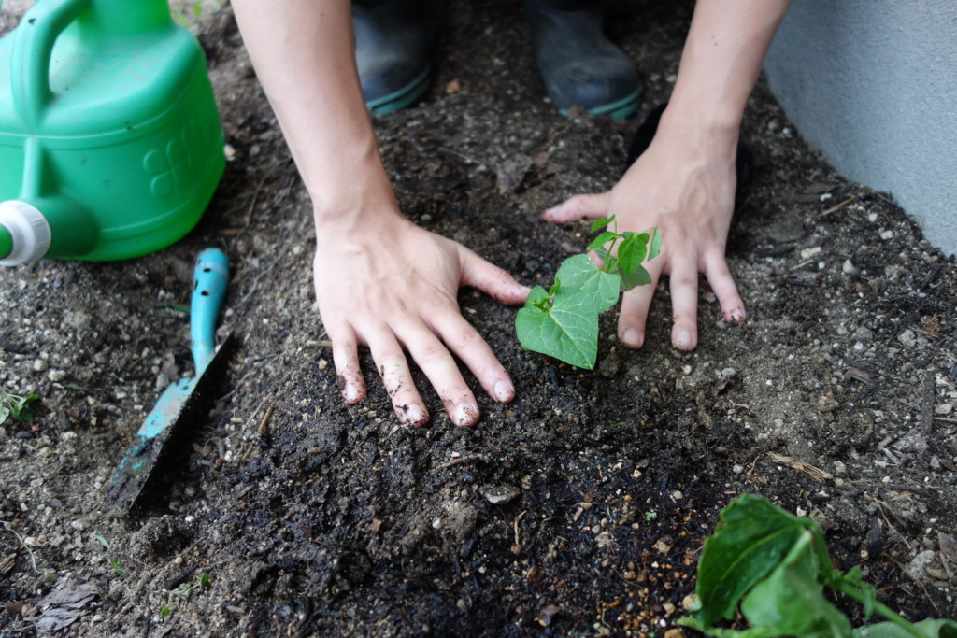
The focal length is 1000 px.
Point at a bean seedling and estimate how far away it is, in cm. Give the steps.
Location: (586, 293)
Edge pixels: (534, 351), (649, 229)
Apparent size = sqrt((649 - 534)**2 + (351 - 229)**2) = 168 px
Actual size ~ 12.1 cm
Depth = focal length * actual size / apparent size = 1000 * 12.1 / 168 = 72.0 cm
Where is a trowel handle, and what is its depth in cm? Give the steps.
Location: (207, 304)
Edge pixels: (197, 375), (213, 248)
Apparent size = sqrt((213 - 197)**2 + (375 - 248)**2) = 128 px
Actual size ~ 11.6 cm
Depth = focal length * actual size / apparent size = 1000 * 11.6 / 128 = 90.6 cm
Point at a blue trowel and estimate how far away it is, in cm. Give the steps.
Location: (181, 391)
Edge pixels: (127, 508), (227, 260)
Apparent size = sqrt((227 - 127)**2 + (508 - 260)**2) = 267 px
Actual size ~ 21.9 cm
Depth = focal length * actual size / apparent size = 1000 * 21.9 / 267 = 82.0 cm
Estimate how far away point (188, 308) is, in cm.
91.1
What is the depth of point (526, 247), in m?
0.86
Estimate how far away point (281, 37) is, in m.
0.76
